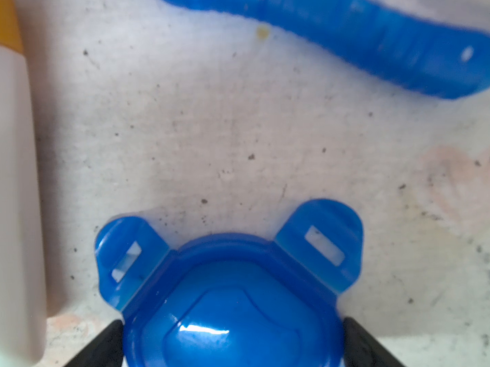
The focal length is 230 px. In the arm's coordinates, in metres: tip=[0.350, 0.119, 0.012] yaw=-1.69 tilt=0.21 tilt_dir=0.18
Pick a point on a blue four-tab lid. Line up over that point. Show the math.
Blue four-tab lid: at (228, 296)
Where the gripper would land: (232, 328)
Offset right in the image ≈ -0.001 m
Offset up in the image ≈ 0.021 m
Image right, in the arm's axes = (cos(yaw), sin(yaw)) = (cos(-1.69), sin(-1.69)) = (-0.119, -0.993)
Image up, in the arm's axes = (-sin(yaw), cos(yaw)) = (0.993, -0.119)
Move = offset right × image right + offset up × image up = -0.001 × (-0.119, -0.993) + 0.021 × (0.993, -0.119) = (0.021, -0.002) m
New position = tip + move = (0.350, 0.119) + (0.021, -0.002) = (0.371, 0.117) m
Length of the move = √(0.021² + (-0.002)²) = 0.021 m
Already lined up (within 0.02 m)? 0.021 ≥ 0.02, so no
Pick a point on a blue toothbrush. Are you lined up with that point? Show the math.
Blue toothbrush: at (352, 40)
Where the gripper would land: (232, 328)
Offset right in the image ≈ 0.033 m
Offset up in the image ≈ 0.097 m
Image right, in the arm's axes = (cos(yaw), sin(yaw)) = (cos(-1.69), sin(-1.69)) = (-0.119, -0.993)
Image up, in the arm's axes = (-sin(yaw), cos(yaw)) = (0.993, -0.119)
Move = offset right × image right + offset up × image up = 0.033 × (-0.119, -0.993) + 0.097 × (0.993, -0.119) = (0.092, -0.044) m
New position = tip + move = (0.350, 0.119) + (0.092, -0.044) = (0.442, 0.075) m
Length of the move = √(0.092² + (-0.044)²) = 0.102 m
Lined up (within 0.02 m)? 0.102 ≥ 0.02, so no
